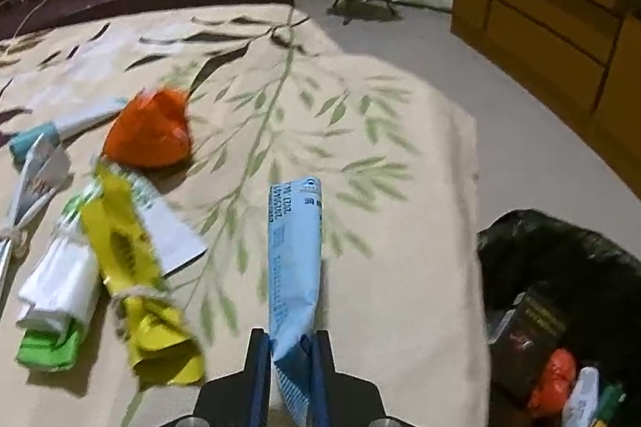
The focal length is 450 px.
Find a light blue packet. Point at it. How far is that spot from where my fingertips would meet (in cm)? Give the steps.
Where the fingertips would meet: pixel (294, 359), depth ≈ 12.9 cm
Light blue packet: pixel (295, 261), depth ≈ 13.2 cm
Ahead = object depth − fingertip depth = 13.2 − 12.9 = 0.3 cm
Right of the fingertips ≈ 0.0 cm
Down from the fingertips ≈ -2.9 cm
Distance = √(ahead² + right² + down²) = √(0.3² + 0.0² + (-2.9)²) = 2.9 cm
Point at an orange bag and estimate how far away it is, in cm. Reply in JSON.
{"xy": [149, 130], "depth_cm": 20.0}
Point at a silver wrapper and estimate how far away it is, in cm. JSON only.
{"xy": [11, 247], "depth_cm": 17.6}
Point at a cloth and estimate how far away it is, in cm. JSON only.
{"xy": [363, 132], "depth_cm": 23.3}
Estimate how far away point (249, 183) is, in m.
0.210
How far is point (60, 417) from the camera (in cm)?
13.0
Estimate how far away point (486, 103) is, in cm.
143.3
